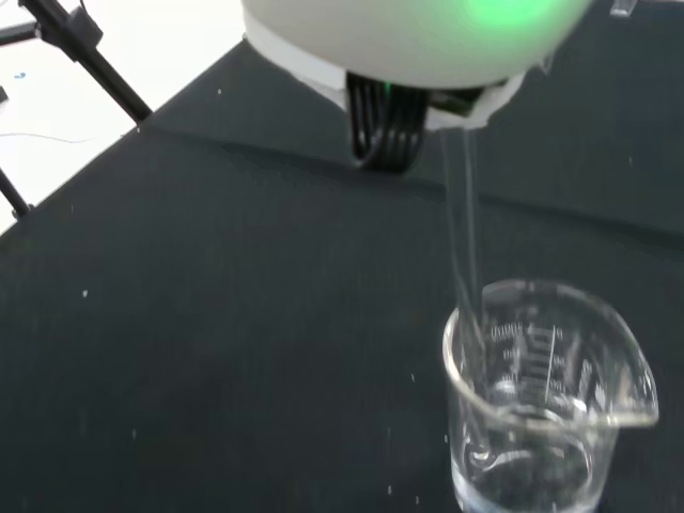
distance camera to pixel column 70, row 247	0.470 meters
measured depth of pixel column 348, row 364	0.363 meters
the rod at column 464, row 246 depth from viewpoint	0.416 meters
